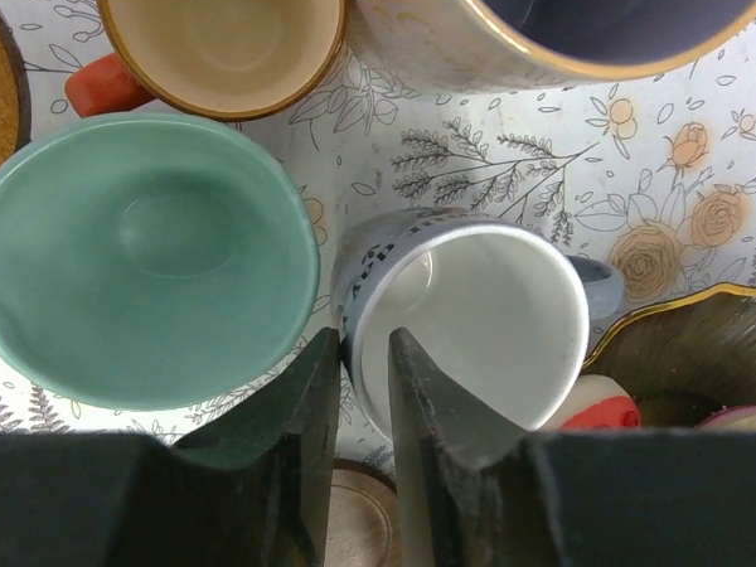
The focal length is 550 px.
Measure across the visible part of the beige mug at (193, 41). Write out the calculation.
Physical size ≈ 6.1 cm
Edge pixels: (110, 41), (342, 41)
Size in pixels = 342 − 110 = 232 px
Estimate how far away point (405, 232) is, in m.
0.150
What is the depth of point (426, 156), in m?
0.219
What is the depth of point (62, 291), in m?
0.168
